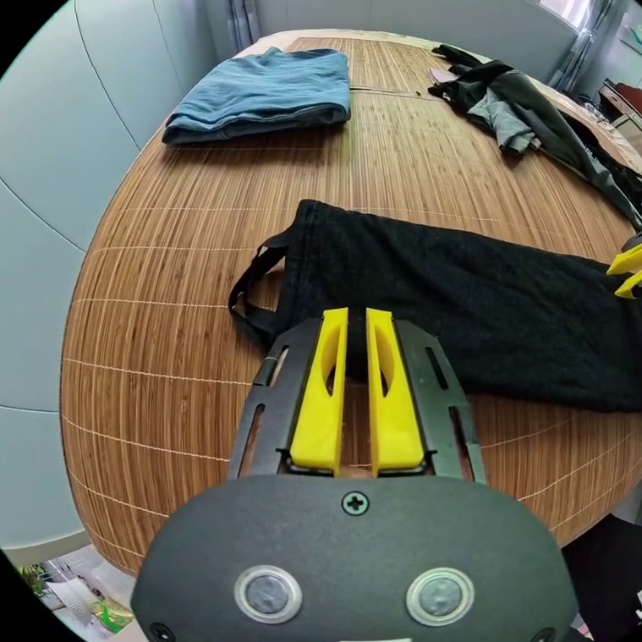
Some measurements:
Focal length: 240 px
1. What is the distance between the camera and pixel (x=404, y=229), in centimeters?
It's roughly 21.9 cm from the lens.
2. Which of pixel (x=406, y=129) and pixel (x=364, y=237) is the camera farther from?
Pixel (x=406, y=129) is farther.
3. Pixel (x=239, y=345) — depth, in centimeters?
23.4 cm from the camera.
